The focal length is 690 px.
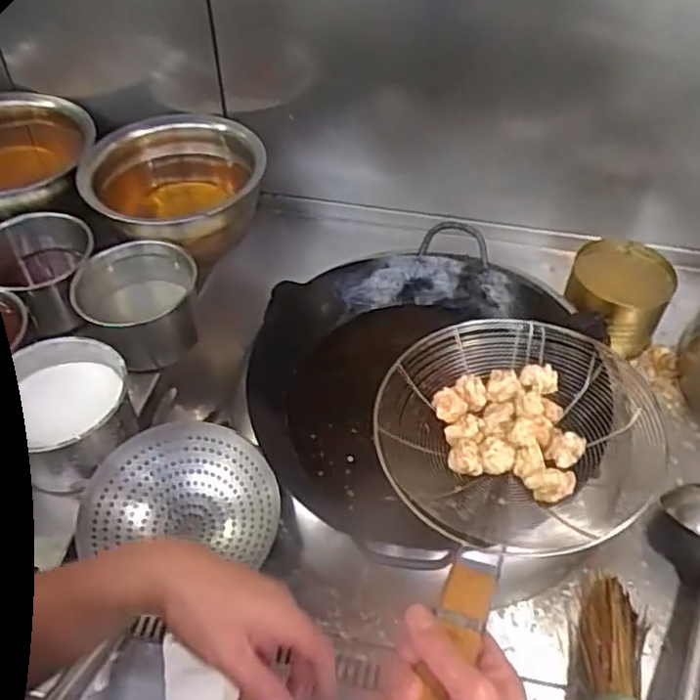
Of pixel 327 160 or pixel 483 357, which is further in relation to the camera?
pixel 327 160

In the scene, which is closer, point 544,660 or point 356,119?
point 544,660

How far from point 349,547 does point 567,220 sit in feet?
2.462

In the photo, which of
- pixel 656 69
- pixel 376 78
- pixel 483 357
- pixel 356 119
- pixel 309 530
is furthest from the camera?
pixel 376 78

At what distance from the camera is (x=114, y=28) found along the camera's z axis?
3.960 ft

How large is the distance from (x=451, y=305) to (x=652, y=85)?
50.4 cm

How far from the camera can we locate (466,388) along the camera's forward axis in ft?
2.338

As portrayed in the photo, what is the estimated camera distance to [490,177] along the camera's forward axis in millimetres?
1246

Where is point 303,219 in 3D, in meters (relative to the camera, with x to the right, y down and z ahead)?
(-0.096, -0.269, 1.411)

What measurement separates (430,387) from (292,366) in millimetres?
256

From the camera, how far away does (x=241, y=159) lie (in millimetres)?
1271

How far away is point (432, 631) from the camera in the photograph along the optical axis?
43.9 centimetres

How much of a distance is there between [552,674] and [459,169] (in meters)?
0.831

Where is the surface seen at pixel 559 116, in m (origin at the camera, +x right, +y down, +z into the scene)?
(0.380, -0.423, 1.244)

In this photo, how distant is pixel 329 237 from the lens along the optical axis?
4.632 feet

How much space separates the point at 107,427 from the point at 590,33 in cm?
89.6

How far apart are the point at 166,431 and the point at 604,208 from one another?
0.862 m

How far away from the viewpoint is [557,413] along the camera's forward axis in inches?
27.63

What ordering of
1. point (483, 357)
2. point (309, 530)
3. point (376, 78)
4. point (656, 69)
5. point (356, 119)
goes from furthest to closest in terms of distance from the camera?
point (376, 78) > point (356, 119) > point (656, 69) > point (309, 530) > point (483, 357)

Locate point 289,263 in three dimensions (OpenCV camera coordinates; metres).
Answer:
(-0.128, -0.184, 1.461)

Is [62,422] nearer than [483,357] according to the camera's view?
No

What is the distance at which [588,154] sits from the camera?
1.226 m

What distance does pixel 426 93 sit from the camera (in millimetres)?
1259
